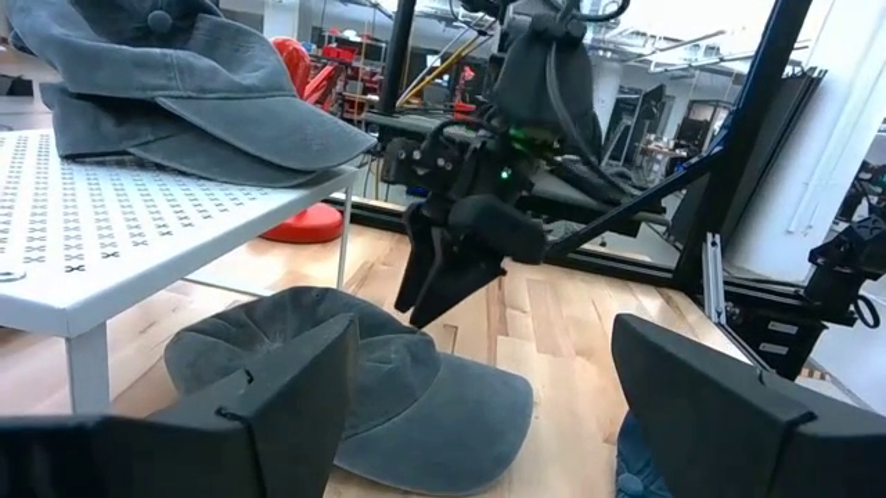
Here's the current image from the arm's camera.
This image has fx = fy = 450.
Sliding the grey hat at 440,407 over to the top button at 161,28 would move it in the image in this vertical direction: up.
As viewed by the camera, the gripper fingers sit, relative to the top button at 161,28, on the right.
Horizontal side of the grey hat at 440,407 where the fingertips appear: right
